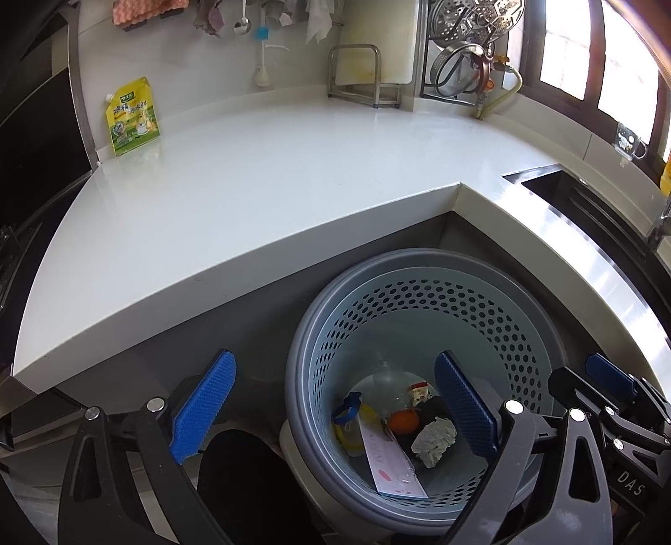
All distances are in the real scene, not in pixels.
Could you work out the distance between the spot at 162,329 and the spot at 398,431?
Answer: 12.2 inches
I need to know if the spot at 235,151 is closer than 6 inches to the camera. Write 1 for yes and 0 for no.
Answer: 0
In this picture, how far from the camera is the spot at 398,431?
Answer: 11.9 inches
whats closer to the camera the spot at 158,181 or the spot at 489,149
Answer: The spot at 158,181
